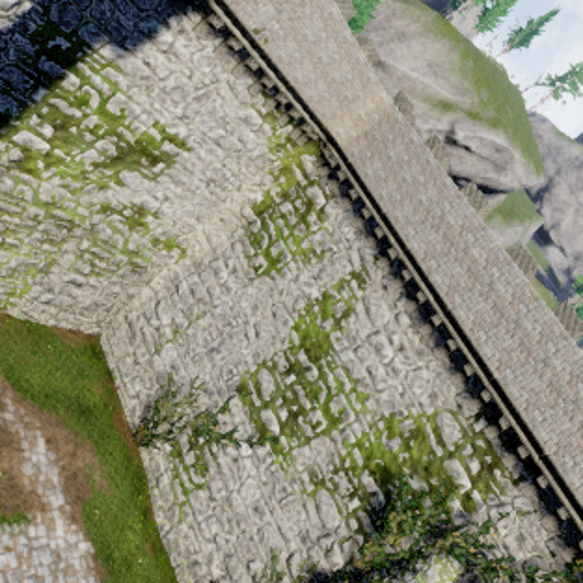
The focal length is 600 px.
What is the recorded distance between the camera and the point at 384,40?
5945 cm

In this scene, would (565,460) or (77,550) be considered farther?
(77,550)

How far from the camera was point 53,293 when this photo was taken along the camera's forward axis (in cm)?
2318

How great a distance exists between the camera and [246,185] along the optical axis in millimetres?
24333

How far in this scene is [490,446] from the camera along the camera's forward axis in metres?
18.0

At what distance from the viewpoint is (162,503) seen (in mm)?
23054

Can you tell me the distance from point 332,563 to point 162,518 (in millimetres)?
7153

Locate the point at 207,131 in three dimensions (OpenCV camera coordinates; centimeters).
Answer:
(-280, -552, 2125)

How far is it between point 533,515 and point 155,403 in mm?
14669

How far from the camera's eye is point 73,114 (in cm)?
1860

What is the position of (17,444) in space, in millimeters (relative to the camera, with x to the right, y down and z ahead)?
(-8510, 4843, 19381)

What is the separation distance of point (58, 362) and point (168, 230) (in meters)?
6.54

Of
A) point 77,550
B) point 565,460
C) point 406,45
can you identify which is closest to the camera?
point 565,460

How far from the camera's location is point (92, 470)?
21155 millimetres

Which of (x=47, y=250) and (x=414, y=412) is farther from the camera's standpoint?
(x=47, y=250)

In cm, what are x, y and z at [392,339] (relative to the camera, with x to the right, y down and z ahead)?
(358, 171, 2051)

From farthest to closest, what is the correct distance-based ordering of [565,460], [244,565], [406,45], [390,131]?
[406,45] > [390,131] > [244,565] > [565,460]

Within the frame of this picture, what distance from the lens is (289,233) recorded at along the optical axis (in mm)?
23728

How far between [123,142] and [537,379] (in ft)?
49.7

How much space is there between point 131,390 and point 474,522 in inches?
581

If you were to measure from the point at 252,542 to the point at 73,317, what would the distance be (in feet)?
37.4

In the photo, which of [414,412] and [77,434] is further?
[77,434]

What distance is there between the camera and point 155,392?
80.9 feet
